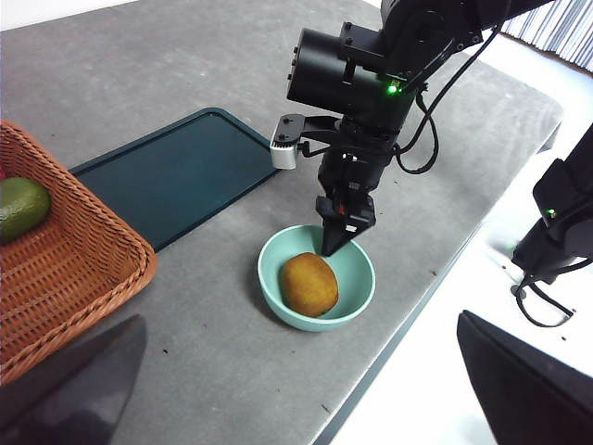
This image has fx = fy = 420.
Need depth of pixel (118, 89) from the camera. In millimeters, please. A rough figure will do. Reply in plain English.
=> Around 651 mm.
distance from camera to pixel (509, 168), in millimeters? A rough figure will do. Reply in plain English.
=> Its depth is about 698 mm.
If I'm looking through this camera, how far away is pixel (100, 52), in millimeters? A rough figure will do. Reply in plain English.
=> That's 708 mm.
